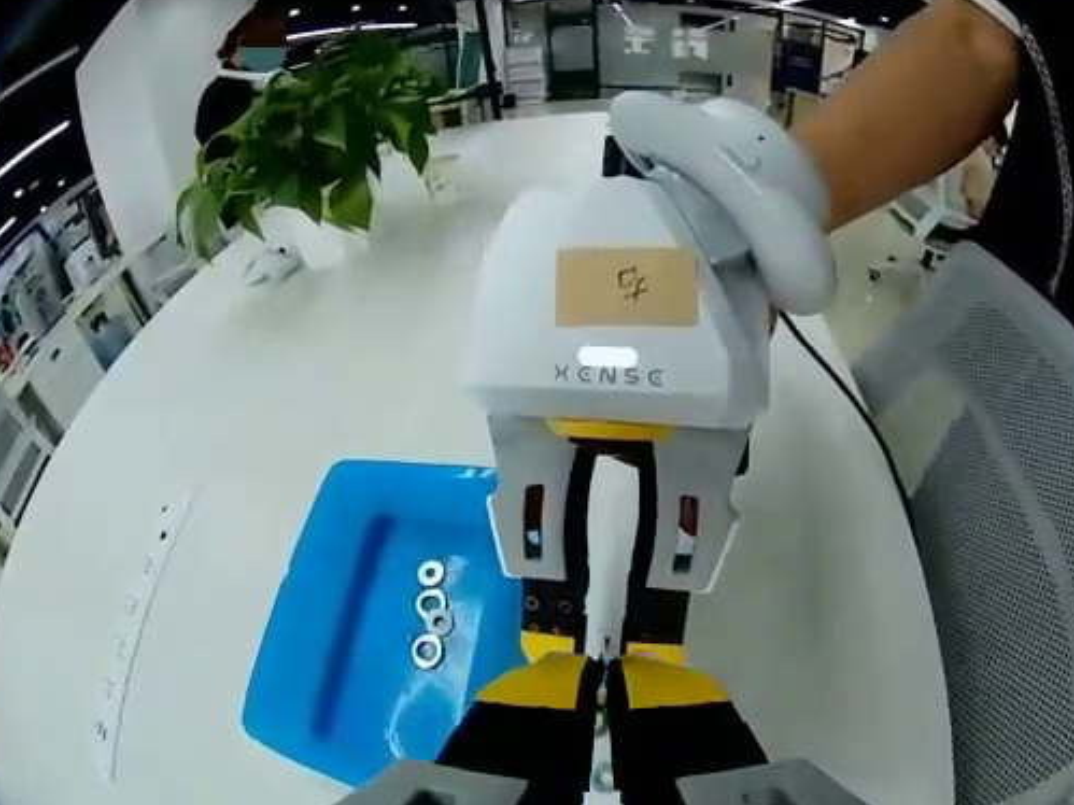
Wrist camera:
(1) What is the maximum extent of the tan sticker?
Solution: Roughly 2.5 cm at its longest.
(2) Distance of the tan sticker from the lens?
Solution: 7.7 cm from the camera.
(3) What's nearer the camera in this picture, the leafy plant or the blue container?
Solution: Closer: the blue container
